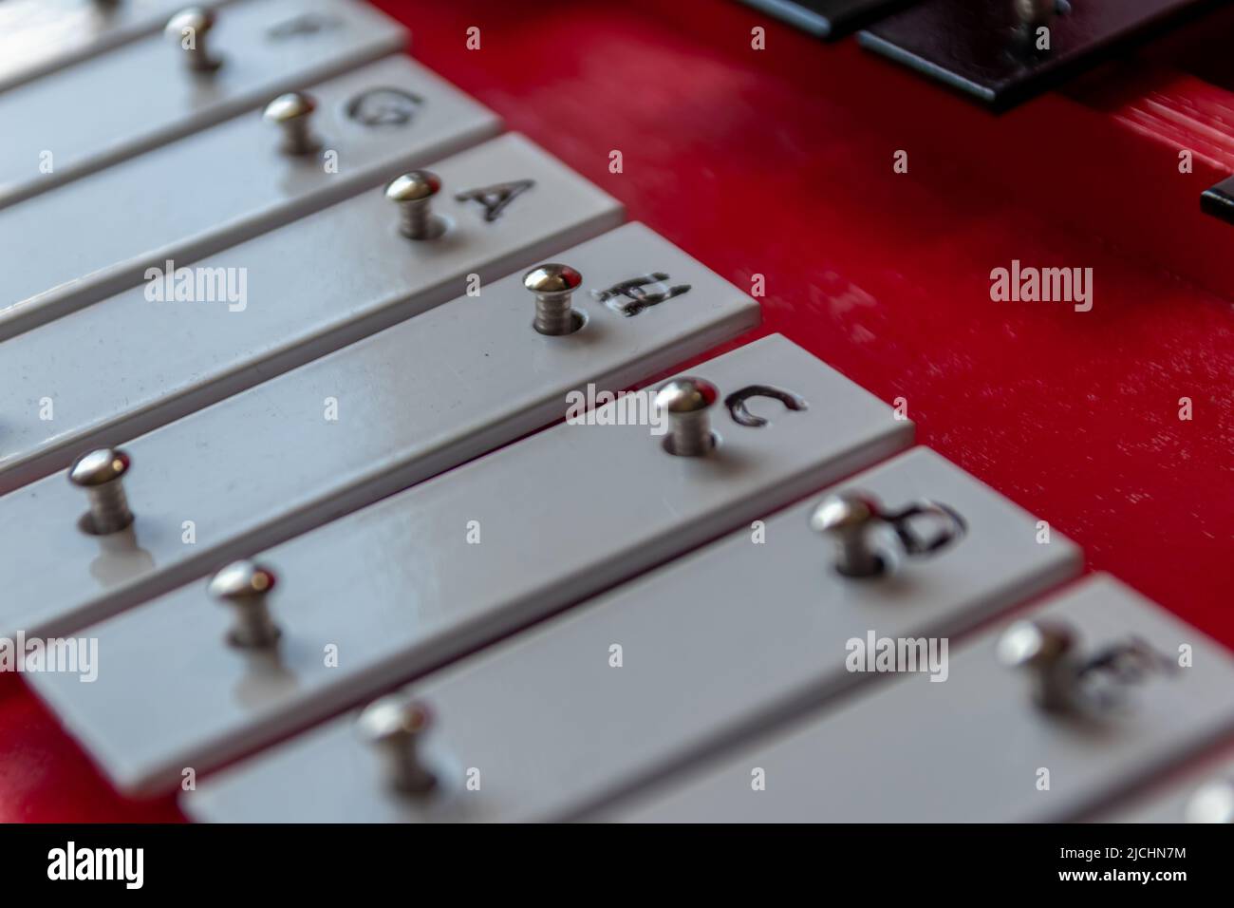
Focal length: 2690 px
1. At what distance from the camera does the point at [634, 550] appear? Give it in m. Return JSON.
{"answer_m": 0.286}
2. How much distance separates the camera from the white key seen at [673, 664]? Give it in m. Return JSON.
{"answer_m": 0.270}
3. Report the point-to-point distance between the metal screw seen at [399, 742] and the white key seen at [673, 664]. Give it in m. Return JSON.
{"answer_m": 0.032}
